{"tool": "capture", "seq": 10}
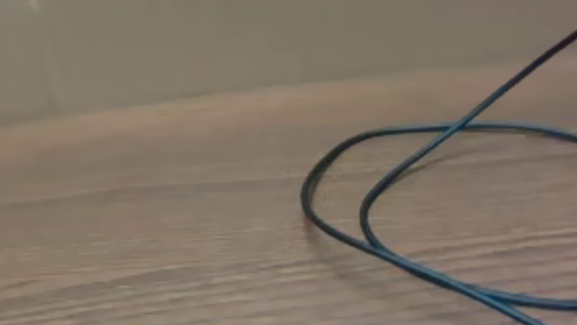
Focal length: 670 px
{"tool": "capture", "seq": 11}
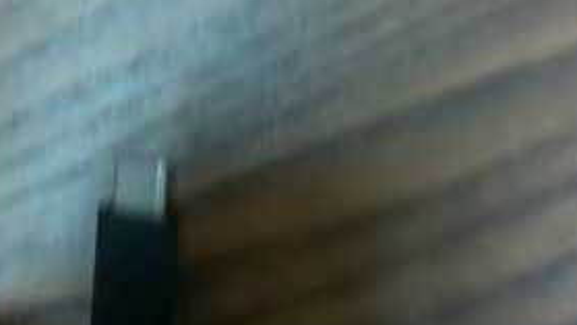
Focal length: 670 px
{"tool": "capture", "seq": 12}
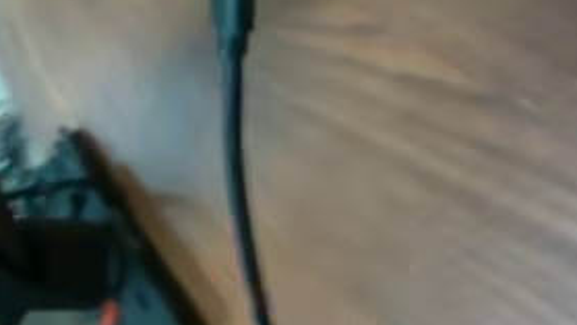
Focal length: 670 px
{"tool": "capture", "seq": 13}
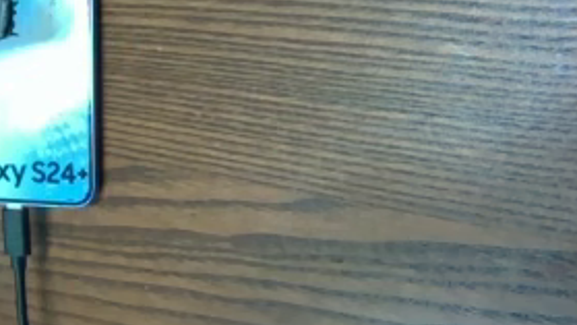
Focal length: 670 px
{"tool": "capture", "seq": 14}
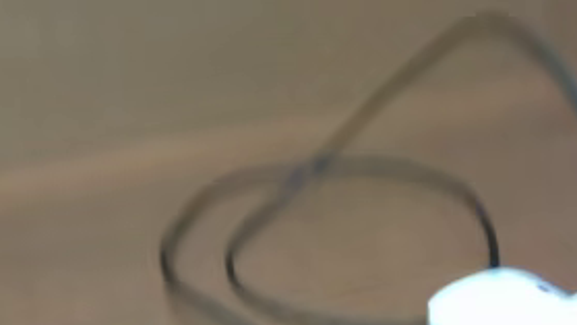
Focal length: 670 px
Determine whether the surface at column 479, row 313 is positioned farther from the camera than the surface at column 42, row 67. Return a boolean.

false

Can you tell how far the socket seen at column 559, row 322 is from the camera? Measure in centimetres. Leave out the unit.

32.0

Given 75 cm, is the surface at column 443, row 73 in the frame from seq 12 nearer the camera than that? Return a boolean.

true

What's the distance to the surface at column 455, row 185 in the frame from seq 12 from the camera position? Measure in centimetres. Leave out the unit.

31.5

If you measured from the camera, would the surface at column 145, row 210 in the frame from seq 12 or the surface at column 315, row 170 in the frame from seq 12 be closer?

surface at column 315, row 170 in the frame from seq 12

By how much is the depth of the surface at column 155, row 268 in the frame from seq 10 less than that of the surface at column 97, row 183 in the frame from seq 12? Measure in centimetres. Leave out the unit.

8.7

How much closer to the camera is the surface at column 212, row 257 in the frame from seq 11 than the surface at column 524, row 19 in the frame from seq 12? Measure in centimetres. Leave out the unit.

20.0

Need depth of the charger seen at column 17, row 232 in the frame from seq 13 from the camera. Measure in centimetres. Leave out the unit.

27.6

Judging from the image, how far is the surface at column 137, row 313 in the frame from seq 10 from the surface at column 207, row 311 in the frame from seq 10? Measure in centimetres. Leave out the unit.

4.0

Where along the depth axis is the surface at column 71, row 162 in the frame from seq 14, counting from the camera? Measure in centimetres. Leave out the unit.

60.8

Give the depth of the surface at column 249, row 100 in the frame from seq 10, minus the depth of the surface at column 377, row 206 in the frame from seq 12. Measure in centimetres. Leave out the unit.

27.4

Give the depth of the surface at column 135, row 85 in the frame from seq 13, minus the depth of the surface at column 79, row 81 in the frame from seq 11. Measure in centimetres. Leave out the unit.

15.6

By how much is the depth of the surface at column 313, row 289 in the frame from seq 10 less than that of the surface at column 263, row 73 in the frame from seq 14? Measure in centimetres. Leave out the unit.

25.3

